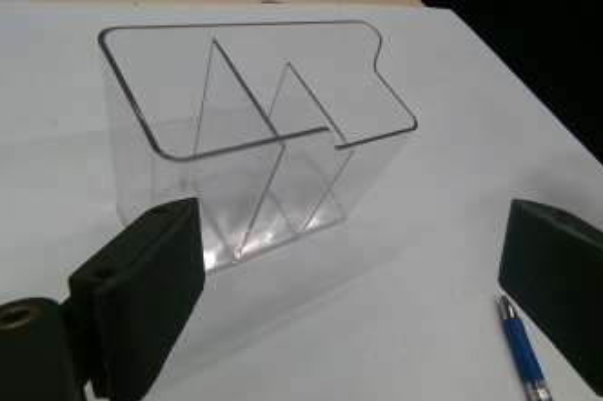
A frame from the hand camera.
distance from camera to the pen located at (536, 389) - 23.0 cm
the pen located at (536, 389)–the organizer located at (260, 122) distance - 21.7 cm
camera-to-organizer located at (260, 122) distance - 17.9 cm
